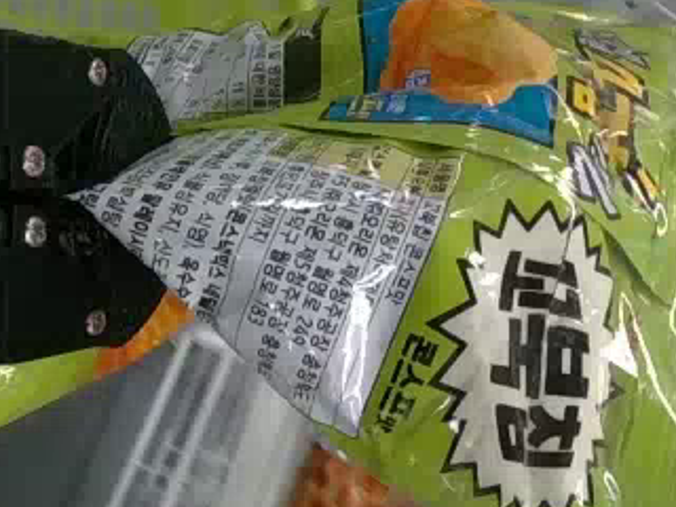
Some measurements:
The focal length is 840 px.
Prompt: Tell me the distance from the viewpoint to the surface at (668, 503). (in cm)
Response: around 14.6 centimetres

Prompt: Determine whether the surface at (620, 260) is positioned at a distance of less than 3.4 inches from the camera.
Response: no

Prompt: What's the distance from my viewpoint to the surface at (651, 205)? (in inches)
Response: around 6.3 inches

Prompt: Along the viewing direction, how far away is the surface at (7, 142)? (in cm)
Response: around 13.8 centimetres

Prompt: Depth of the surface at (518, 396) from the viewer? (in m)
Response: around 0.134 metres

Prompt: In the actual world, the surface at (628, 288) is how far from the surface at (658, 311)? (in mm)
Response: around 9 millimetres

